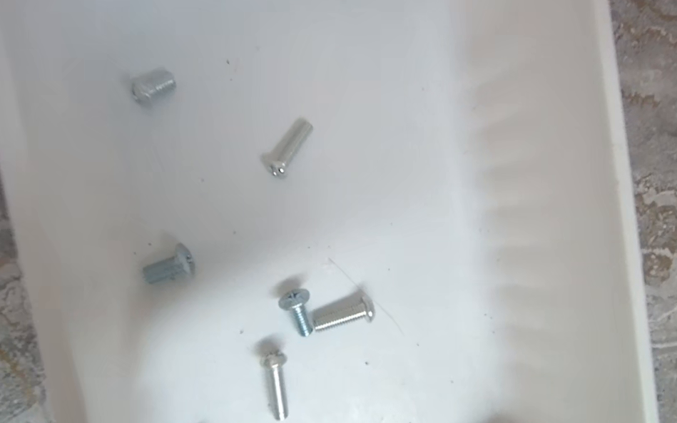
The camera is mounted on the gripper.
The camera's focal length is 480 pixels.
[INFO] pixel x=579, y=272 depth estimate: 16 cm
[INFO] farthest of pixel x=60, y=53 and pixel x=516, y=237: pixel x=516, y=237
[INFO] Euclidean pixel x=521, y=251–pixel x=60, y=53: 17 cm
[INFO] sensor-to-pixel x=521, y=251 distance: 19 cm
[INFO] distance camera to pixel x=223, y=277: 17 cm
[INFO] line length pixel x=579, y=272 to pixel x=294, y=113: 11 cm
